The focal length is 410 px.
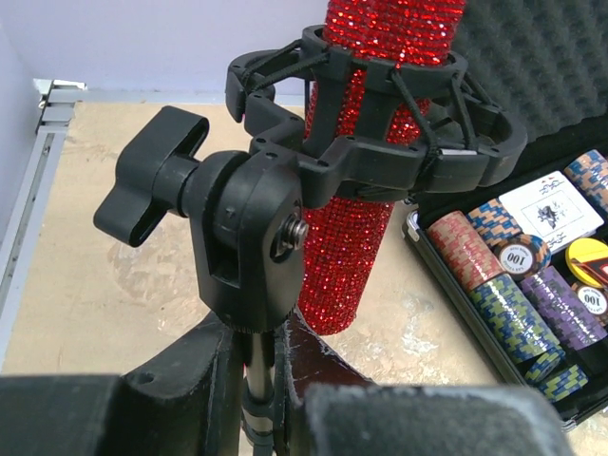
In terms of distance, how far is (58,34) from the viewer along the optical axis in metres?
0.42

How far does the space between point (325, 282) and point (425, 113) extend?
7.1 cm

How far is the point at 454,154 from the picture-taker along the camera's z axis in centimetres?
10.8

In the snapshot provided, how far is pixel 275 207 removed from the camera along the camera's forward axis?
72 millimetres

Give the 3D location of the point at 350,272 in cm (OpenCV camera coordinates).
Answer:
(1.7, 1.7, 15.6)

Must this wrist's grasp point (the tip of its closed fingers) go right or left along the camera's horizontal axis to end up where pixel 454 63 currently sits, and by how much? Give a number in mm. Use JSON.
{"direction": "right", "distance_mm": 60}

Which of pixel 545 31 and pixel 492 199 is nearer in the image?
pixel 545 31

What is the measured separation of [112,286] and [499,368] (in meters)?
0.34

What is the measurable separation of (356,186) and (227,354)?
0.193 ft

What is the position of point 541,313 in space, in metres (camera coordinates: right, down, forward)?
(0.203, 0.073, 0.357)

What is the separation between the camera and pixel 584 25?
37.9 centimetres

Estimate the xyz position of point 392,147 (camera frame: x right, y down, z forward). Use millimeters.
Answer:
(22, -20, 102)

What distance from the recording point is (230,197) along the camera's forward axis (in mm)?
73

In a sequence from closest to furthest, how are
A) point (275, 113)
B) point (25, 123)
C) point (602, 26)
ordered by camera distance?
1. point (275, 113)
2. point (602, 26)
3. point (25, 123)

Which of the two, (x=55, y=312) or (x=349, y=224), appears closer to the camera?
(x=349, y=224)

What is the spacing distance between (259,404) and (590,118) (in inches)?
20.28

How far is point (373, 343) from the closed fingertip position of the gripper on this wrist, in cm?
23.7

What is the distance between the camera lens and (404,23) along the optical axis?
4.28 inches

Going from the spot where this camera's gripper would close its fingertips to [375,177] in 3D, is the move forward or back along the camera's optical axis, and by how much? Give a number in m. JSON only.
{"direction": "back", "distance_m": 0.042}

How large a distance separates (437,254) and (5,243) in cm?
41.0

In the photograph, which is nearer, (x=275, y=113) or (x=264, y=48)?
(x=275, y=113)

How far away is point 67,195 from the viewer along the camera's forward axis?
394 millimetres

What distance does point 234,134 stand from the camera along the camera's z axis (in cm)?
45.7

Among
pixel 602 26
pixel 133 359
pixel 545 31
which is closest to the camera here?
pixel 133 359

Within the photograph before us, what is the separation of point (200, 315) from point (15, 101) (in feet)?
1.06

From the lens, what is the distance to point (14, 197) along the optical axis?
1.337 ft

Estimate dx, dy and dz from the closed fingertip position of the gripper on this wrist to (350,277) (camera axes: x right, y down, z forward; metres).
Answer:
(0.034, -0.006, 0.011)
